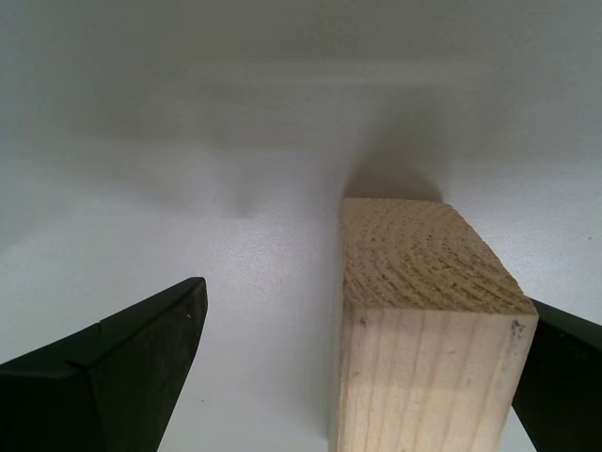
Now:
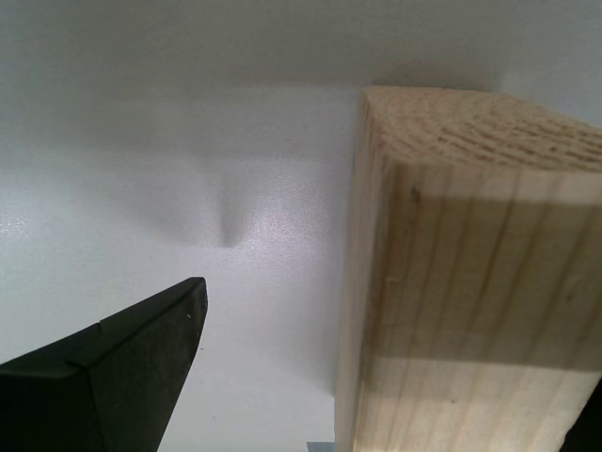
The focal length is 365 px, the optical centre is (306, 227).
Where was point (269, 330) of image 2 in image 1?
[271, 381]
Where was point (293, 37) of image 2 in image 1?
[290, 160]
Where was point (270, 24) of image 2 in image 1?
[272, 151]
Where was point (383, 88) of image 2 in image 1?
[359, 199]
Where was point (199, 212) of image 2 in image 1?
[214, 285]
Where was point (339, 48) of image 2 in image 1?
[325, 168]
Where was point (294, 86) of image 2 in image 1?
[291, 193]
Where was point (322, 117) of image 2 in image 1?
[313, 215]
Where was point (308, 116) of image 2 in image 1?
[302, 215]
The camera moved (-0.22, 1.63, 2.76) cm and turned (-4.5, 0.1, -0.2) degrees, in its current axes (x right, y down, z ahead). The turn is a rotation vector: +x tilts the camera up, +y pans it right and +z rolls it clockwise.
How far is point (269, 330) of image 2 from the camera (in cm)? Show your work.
Same point in image 1: (271, 381)
Lens distortion: small
Without the rotation = (271, 381) rotated by (4.5, -0.1, 0.2) degrees = (271, 348)
Shift in y = 348 - 330 = 18 px
Pixels from centre = 348 - 227 = 121 px
Depth = (focal length * move down - pixels from centre * move ahead) / shift = (365 * 1.63 - 121 * 2.76) / 18 = (594.95 - 333.96) / 18 = 260.99 / 18 = 14.5 cm
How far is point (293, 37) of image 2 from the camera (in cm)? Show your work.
Same point in image 1: (290, 160)
Lens distortion: small
Without the rotation = (290, 160) rotated by (4.5, -0.1, 0.2) degrees = (289, 130)
Shift in y = 130 - 37 = 93 px
Pixels from centre = 130 - 227 = -97 px
Depth = (focal length * move down - pixels from centre * move ahead) / shift = (365 * 1.63 - (-97) * 2.76) / 93 = (594.95 - (-267.72)) / 93 = 862.67 / 93 = 9.3 cm
